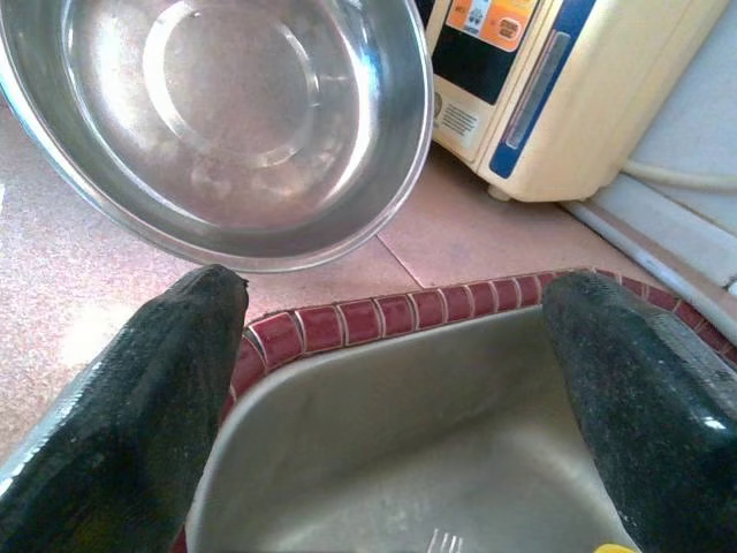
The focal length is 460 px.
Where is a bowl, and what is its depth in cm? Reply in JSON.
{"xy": [251, 133], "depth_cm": 20.6}
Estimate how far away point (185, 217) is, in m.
0.186
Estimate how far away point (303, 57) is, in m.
0.212
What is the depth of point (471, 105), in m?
0.323
